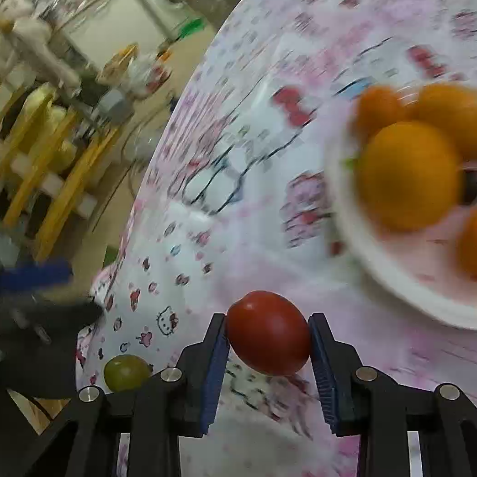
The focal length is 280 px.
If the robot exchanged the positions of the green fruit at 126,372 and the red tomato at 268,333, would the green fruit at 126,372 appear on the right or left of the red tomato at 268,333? Right
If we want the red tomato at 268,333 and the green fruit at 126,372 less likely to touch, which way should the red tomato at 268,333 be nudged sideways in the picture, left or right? Right
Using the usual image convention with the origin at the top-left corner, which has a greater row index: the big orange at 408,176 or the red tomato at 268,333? The red tomato
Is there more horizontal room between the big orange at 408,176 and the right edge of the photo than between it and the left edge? No
